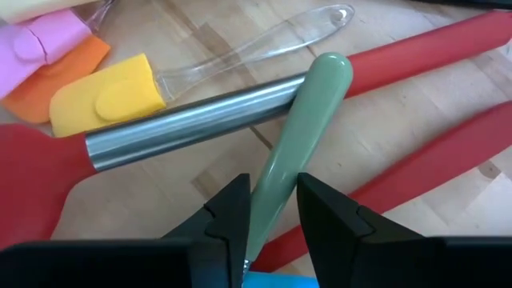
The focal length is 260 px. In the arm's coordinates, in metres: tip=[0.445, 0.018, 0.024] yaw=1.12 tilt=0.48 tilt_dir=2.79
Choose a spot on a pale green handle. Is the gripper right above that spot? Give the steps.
Pale green handle: at (276, 188)
Going straight down, the gripper lands at: (281, 188)
Offset right in the image ≈ -0.002 m
Offset up in the image ≈ 0.000 m
Image right, in the arm's axes = (cos(yaw), sin(yaw)) = (cos(1.12), sin(1.12)) = (0.436, 0.900)
Image up, in the arm's axes = (-sin(yaw), cos(yaw)) = (-0.900, 0.436)
Move = offset right * image right + offset up * image up = -0.002 * (0.436, 0.900) + 0.000 * (-0.900, 0.436) = (-0.001, -0.002) m
New position = tip + move = (0.445, 0.018) + (-0.001, -0.002) = (0.444, 0.016) m
Length of the move = sqrt((-0.001)^2 + (-0.002)^2) = 0.002 m
Lined up (within 0.02 m)? 0.002 < 0.02, so yes
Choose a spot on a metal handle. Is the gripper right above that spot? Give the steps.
Metal handle: at (193, 120)
Going straight down, the gripper lands at: (281, 188)
Offset right in the image ≈ -0.039 m
Offset up in the image ≈ 0.030 m
Image right, in the arm's axes = (cos(yaw), sin(yaw)) = (cos(1.12), sin(1.12)) = (0.436, 0.900)
Image up, in the arm's axes = (-sin(yaw), cos(yaw)) = (-0.900, 0.436)
Move = offset right * image right + offset up * image up = -0.039 * (0.436, 0.900) + 0.030 * (-0.900, 0.436) = (-0.044, -0.022) m
New position = tip + move = (0.445, 0.018) + (-0.044, -0.022) = (0.401, -0.004) m
Length of the move = sqrt((-0.044)^2 + (-0.022)^2) = 0.049 m
Lined up (within 0.02 m)? 0.049 >= 0.02, so no
